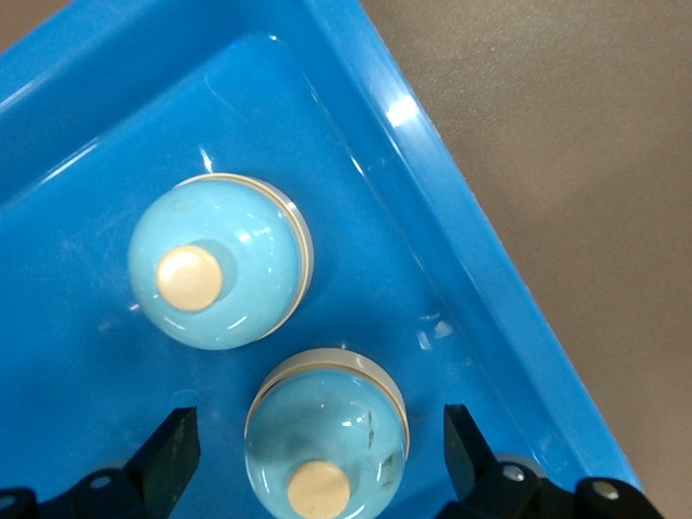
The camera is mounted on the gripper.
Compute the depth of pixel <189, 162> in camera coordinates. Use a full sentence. From the viewpoint of this photo, pixel <189, 162> is 16.2 cm away.
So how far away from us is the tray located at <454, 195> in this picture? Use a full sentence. In camera coordinates, the tray located at <454, 195> has a depth of 13.3 cm.
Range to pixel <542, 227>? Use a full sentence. Looking through the camera, pixel <542, 227> is about 16.5 cm away.
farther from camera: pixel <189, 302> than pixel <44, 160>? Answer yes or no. no
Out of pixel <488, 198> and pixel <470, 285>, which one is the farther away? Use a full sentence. Comparing pixel <470, 285> and pixel <488, 198>, the more distant object is pixel <488, 198>.
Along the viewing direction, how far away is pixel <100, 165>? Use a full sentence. Looking through the camera, pixel <100, 165> is about 16.2 cm away.
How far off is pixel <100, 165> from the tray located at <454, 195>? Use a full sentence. In the real scene, the tray located at <454, 195> and pixel <100, 165> are separated by 13.5 cm, point to point.
